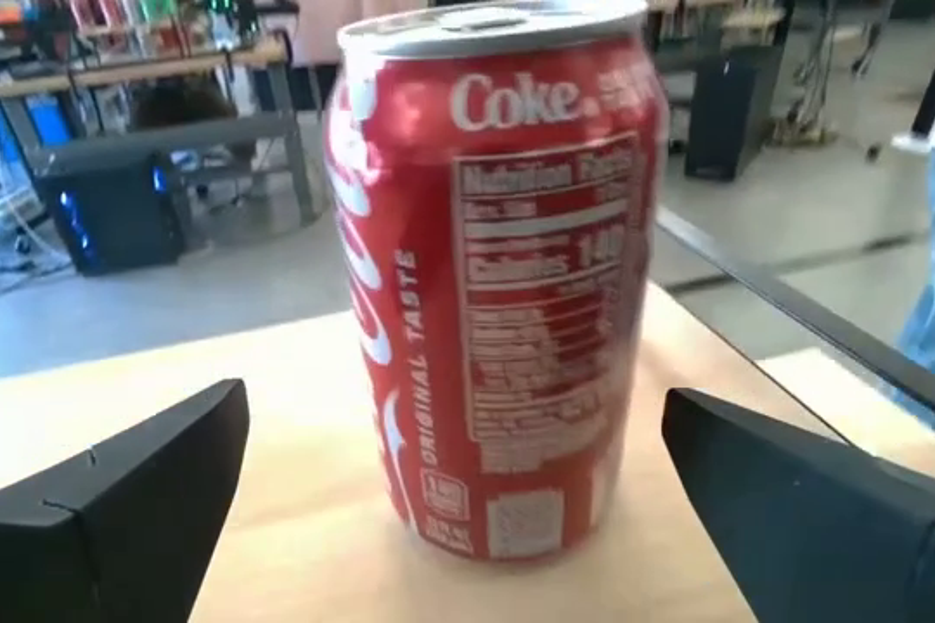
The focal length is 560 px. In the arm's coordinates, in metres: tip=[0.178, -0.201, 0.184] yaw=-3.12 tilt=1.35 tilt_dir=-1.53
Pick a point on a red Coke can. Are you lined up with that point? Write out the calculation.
Red Coke can: at (496, 276)
Where the gripper would land if it went straight down: (470, 405)
Error right in the picture: about 0.006 m
Error up in the picture: about 0.004 m
Picture right, in the arm's axes = (cos(yaw), sin(yaw)) = (cos(-3.12), sin(-3.12)) = (-1.000, -0.022)
Picture up, in the arm's axes = (-sin(yaw), cos(yaw)) = (0.022, -1.000)
Move = error right * picture right + error up * picture up = 0.006 * (-1.000, -0.022) + 0.004 * (0.022, -1.000) = (-0.006, -0.004) m
New position = tip + move = (0.178, -0.201) + (-0.006, -0.004) = (0.172, -0.205) m
Distance to move = sqrt((-0.006)^2 + (-0.004)^2) = 0.007 m
Lined up (within 0.02 m)? 0.007 < 0.02, so yes
